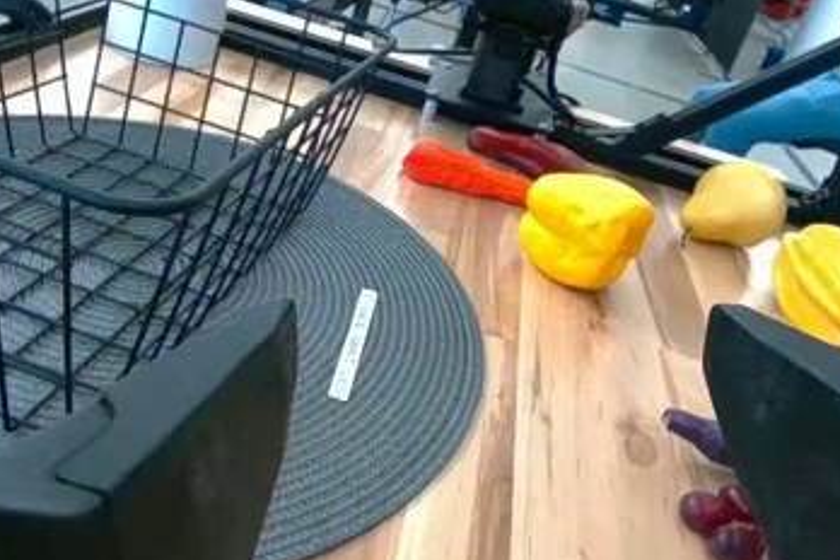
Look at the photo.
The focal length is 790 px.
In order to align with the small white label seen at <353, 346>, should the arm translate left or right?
Left.
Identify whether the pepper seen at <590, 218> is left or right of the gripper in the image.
Right.
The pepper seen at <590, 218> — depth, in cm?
About 49.0 cm.
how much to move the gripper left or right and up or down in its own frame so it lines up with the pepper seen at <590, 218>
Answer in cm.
Right: 7.8 cm, then down: 12.0 cm.
